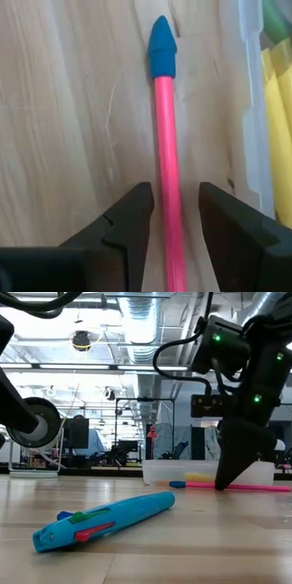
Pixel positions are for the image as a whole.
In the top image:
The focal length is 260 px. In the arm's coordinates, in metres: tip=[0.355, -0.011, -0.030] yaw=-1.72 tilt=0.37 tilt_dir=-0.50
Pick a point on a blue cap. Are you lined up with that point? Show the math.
Blue cap: at (163, 55)
Spot straight below the gripper: (174, 192)
Gap right in the image ≈ -0.008 m
Gap up in the image ≈ 0.049 m
Image right, in the arm's axes = (cos(yaw), sin(yaw)) = (cos(-1.72), sin(-1.72)) = (-0.149, -0.989)
Image up, in the arm's axes = (-sin(yaw), cos(yaw)) = (0.989, -0.149)
Move = gap right × image right + gap up × image up = -0.008 × (-0.149, -0.989) + 0.049 × (0.989, -0.149) = (0.050, 0.001) m
New position = tip + move = (0.355, -0.011) + (0.050, 0.001) = (0.405, -0.010) m
Length of the move = √(0.050² + 0.001²) = 0.050 m
Lined up (within 0.02 m)? 0.050 ≥ 0.02, so no
